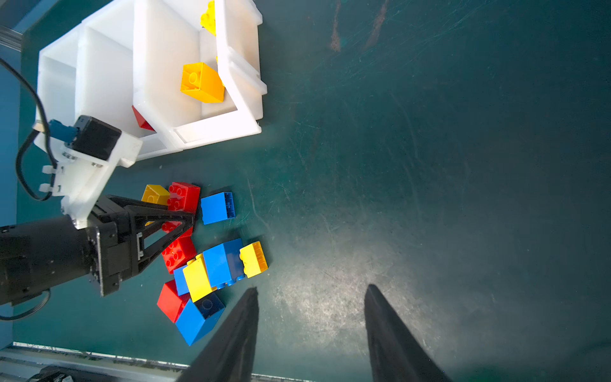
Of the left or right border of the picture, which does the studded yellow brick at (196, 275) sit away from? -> right
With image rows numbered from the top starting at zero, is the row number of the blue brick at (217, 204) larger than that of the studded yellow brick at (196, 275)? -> no
